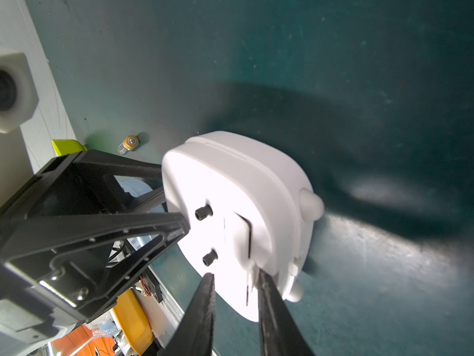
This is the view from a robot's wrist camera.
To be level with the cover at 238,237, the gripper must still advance 14 millimeters.
